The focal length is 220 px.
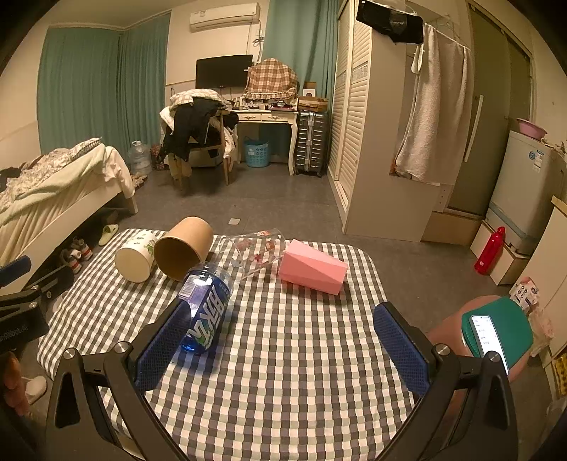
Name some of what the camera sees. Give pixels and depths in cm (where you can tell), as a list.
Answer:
- stool [515,326]
- blue plastic cup [205,309]: 23.1 cm
- red bottle [491,249]
- pink faceted cup [313,272]: 31.3 cm
- clear glass cup [253,252]

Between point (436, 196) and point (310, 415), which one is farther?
point (436, 196)

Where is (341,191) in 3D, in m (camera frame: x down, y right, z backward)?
(-0.392, 0.486, -1.759)

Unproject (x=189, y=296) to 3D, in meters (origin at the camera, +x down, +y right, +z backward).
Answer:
(0.068, -0.110, -0.232)

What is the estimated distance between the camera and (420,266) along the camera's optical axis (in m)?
1.19

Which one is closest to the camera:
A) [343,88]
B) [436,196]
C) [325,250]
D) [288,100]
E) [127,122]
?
[325,250]

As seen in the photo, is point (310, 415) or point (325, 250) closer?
point (310, 415)

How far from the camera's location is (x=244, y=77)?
2.08 meters

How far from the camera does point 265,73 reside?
200.0 centimetres

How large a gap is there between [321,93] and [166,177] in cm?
209.0

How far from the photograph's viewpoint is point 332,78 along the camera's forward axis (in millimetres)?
2034

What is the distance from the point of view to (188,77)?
212.2 centimetres

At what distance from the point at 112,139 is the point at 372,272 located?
4.02 m

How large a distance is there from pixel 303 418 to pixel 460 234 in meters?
1.85

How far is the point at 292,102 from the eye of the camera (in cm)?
216.6

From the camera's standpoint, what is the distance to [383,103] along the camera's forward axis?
92.3 cm

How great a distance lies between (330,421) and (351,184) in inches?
60.27

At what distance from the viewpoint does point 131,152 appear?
82.81 inches
